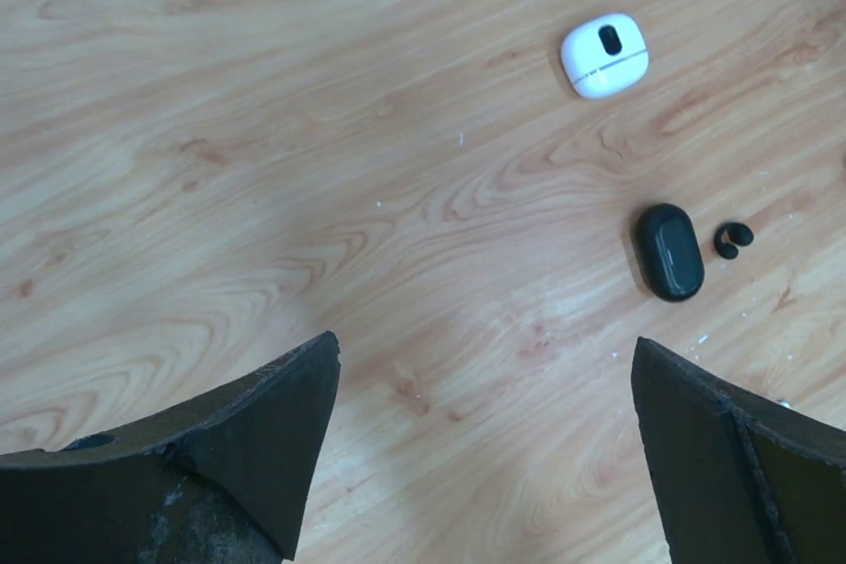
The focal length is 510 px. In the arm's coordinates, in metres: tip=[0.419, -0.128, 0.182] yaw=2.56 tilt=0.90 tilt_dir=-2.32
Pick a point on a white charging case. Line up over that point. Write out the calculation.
White charging case: pixel (605, 53)
Where the gripper would land: (426, 310)
Gap right in the picture ~ 0.103 m
Gap up in the picture ~ 0.158 m
Picture right, in the arm's axes = (cos(yaw), sin(yaw)) = (cos(2.56), sin(2.56)) = (-0.836, 0.549)
Picture up, in the arm's axes = (-sin(yaw), cos(yaw)) = (-0.549, -0.836)
Move = gap right * picture right + gap up * picture up = 0.103 * (-0.836, 0.549) + 0.158 * (-0.549, -0.836) = (-0.173, -0.076) m
Goal = tip + move = (0.419, -0.128) + (-0.173, -0.076) = (0.246, -0.204) m
Length of the move = sqrt((-0.173)**2 + (-0.076)**2) = 0.189 m
Lined up already (within 0.02 m)? 0.189 >= 0.02, so no
